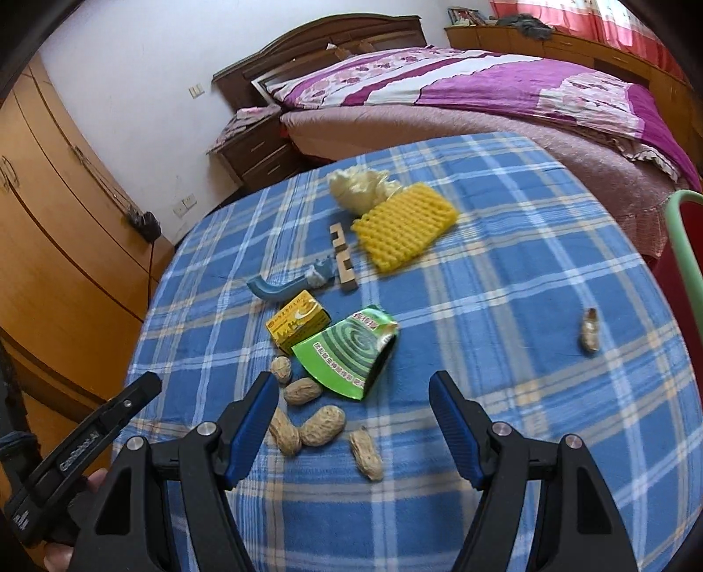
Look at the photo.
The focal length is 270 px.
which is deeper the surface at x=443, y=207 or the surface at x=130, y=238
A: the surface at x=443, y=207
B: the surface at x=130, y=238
B: the surface at x=130, y=238
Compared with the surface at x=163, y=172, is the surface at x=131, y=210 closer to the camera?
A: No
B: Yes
B: Yes
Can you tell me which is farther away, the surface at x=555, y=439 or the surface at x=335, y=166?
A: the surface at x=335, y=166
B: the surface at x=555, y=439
A: the surface at x=335, y=166
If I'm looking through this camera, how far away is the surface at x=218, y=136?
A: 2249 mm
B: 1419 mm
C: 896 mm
B: 1419 mm
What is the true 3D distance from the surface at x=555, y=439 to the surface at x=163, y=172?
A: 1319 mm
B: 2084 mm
B: 2084 mm
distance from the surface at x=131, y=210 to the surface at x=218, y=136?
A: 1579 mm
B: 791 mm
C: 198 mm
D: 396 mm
B: 791 mm
